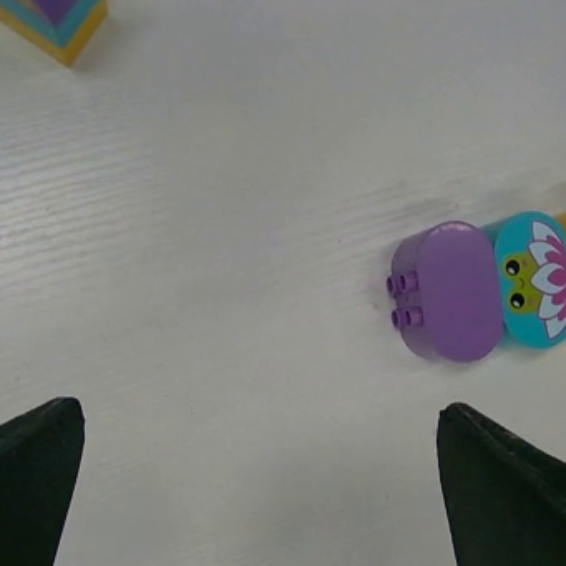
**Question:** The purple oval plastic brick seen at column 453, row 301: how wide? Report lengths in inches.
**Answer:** 1.8 in.

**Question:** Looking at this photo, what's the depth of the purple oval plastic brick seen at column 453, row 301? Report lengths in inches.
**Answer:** 11.3 in.

